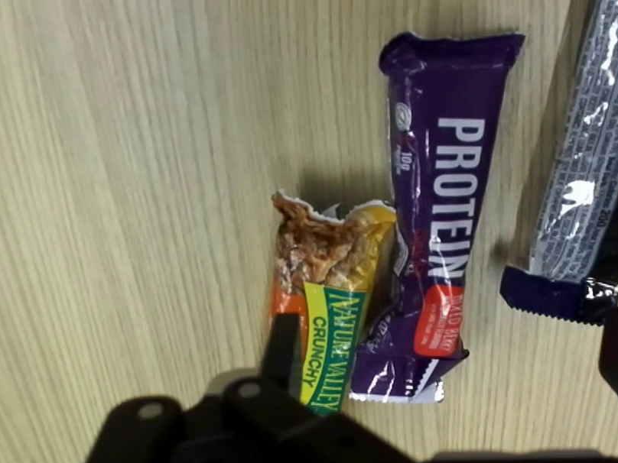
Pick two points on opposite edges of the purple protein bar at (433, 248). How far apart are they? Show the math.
Real size ≈ 14.1 cm
Edges: (420, 399), (452, 39)
Size in the image = √((452 - 420)² + (399 - 39)²) = 361 px
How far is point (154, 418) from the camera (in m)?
0.10
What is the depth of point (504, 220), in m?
0.22
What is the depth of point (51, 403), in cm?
30.7
